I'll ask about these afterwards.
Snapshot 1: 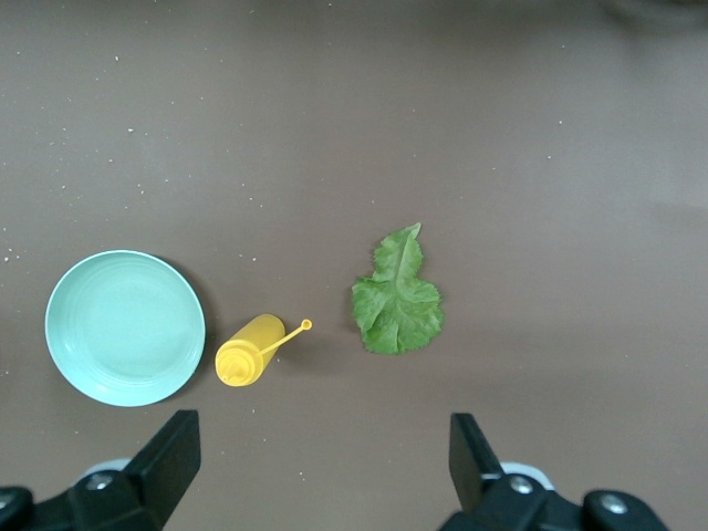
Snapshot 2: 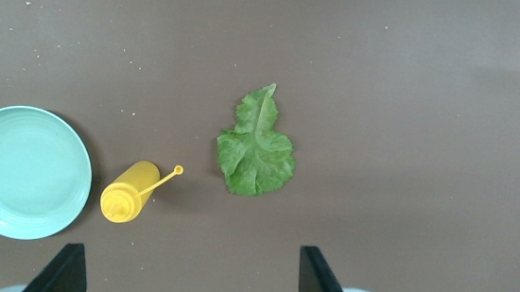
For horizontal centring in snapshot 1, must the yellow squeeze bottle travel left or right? right
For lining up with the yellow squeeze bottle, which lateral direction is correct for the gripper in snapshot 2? left
